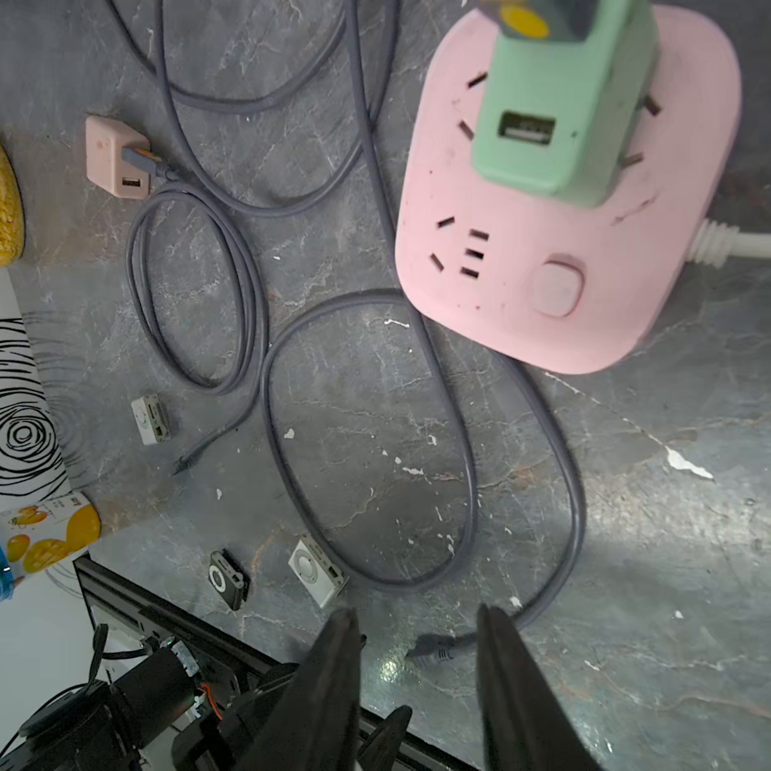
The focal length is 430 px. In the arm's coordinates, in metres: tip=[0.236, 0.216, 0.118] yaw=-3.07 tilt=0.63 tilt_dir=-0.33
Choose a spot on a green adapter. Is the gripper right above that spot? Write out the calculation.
Green adapter: at (565, 92)
Where the gripper would land: (562, 464)
Gap right in the picture ≈ 0.014 m
Gap up in the picture ≈ 0.104 m
Picture right, in the arm's axes = (cos(yaw), sin(yaw)) = (cos(-3.07), sin(-3.07)) = (-0.997, -0.072)
Picture up, in the arm's axes = (-sin(yaw), cos(yaw)) = (0.072, -0.997)
Move = gap right × picture right + gap up × picture up = 0.014 × (-0.997, -0.072) + 0.104 × (0.072, -0.997) = (-0.006, -0.105) m
Target = tip + move = (0.236, 0.216) + (-0.006, -0.105) = (0.230, 0.111) m
Length of the move = √((-0.006)² + (-0.105)²) = 0.105 m
Lined up (within 0.02 m)? 0.105 ≥ 0.02, so no
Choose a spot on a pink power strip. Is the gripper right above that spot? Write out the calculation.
Pink power strip: at (548, 279)
Where the gripper would land: (562, 464)
Gap right in the picture ≈ -0.001 m
Gap up in the picture ≈ 0.070 m
Picture right, in the arm's axes = (cos(yaw), sin(yaw)) = (cos(-3.07), sin(-3.07)) = (-0.997, -0.072)
Picture up, in the arm's axes = (-sin(yaw), cos(yaw)) = (0.072, -0.997)
Move = gap right × picture right + gap up × picture up = -0.001 × (-0.997, -0.072) + 0.070 × (0.072, -0.997) = (0.006, -0.070) m
Target = tip + move = (0.236, 0.216) + (0.006, -0.070) = (0.242, 0.146) m
Length of the move = √(0.006² + (-0.070)²) = 0.070 m
Lined up (within 0.02 m)? 0.070 ≥ 0.02, so no
